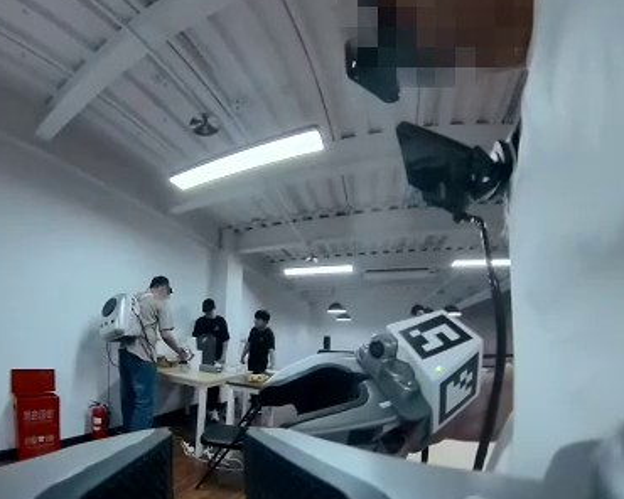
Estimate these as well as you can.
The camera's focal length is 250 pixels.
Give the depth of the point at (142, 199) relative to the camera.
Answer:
193.5 cm
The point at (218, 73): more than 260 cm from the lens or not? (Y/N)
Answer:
N
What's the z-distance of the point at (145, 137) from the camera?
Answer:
172.7 cm
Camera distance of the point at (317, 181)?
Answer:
255.1 cm
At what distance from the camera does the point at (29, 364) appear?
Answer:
81.0 cm
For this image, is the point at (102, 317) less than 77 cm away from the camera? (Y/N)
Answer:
N
